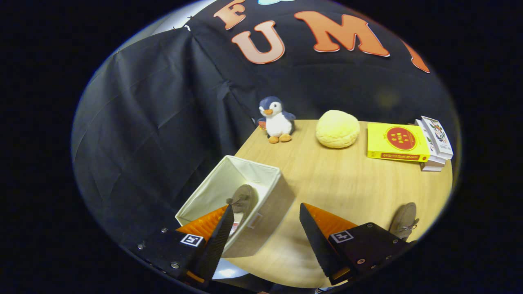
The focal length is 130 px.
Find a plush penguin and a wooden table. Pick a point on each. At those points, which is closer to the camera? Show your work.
Plush penguin: at (276, 119), depth: about 56.1 cm
Wooden table: at (347, 184), depth: about 34.6 cm
Depths: 34.6 < 56.1
Answer: wooden table
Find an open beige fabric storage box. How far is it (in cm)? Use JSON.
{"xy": [270, 196], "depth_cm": 25.4}
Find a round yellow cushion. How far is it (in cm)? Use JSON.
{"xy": [337, 128], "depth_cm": 40.0}
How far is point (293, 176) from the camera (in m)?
0.452
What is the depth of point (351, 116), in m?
0.408
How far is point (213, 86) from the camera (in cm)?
80.8
